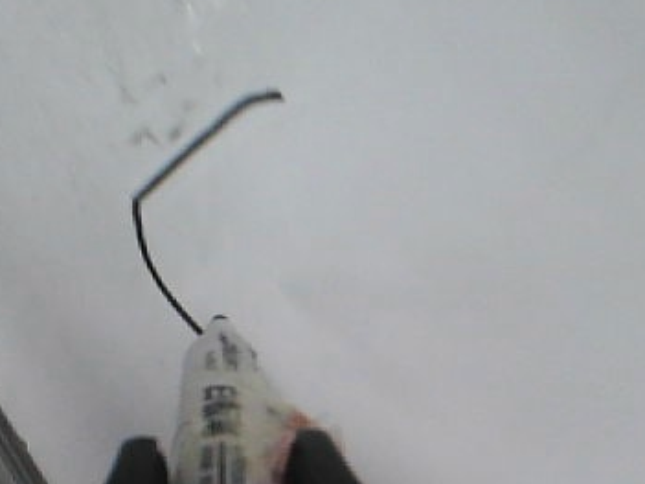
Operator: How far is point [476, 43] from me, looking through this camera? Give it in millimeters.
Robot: approximately 214mm
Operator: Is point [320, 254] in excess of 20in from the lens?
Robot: no
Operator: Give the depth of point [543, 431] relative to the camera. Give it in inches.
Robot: approximately 8.1in
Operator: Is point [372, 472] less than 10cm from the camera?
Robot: no
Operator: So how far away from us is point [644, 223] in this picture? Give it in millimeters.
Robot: approximately 200mm
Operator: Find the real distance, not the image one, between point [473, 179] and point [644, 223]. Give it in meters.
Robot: approximately 0.037m
